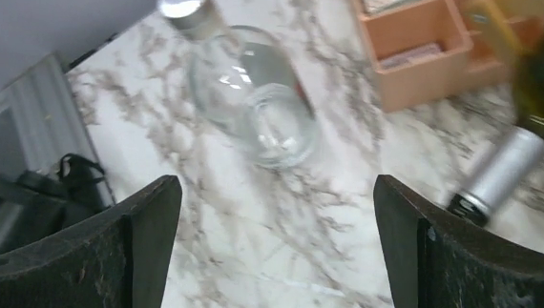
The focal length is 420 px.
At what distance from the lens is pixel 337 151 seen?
0.447 m

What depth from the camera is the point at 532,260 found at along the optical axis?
0.071m

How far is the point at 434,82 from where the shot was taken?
0.393 metres

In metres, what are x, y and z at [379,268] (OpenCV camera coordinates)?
(0.103, 0.109, 0.396)

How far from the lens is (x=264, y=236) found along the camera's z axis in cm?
44.1

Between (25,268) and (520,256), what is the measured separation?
0.087 m

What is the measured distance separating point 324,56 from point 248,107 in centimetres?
18.3

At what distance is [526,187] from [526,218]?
0.098 ft

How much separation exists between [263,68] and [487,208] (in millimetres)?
197

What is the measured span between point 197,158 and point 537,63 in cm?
36.2

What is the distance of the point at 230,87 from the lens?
0.334m

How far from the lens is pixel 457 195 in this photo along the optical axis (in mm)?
246

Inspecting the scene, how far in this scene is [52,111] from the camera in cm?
59.4

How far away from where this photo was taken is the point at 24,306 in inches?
2.60

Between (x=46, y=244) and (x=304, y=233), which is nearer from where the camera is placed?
(x=46, y=244)

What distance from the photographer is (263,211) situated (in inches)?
17.70

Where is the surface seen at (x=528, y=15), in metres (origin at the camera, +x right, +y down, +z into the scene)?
(0.166, -0.090, 0.254)

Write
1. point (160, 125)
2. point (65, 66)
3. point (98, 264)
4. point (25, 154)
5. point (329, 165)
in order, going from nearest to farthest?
1. point (98, 264)
2. point (329, 165)
3. point (160, 125)
4. point (25, 154)
5. point (65, 66)

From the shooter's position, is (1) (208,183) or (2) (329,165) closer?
(2) (329,165)

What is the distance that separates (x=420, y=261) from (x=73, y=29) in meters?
0.644

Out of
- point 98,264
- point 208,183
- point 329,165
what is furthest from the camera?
point 208,183

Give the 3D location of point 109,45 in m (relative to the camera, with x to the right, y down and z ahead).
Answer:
(-0.236, -0.159, 0.605)

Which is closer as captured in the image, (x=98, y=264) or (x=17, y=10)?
(x=98, y=264)
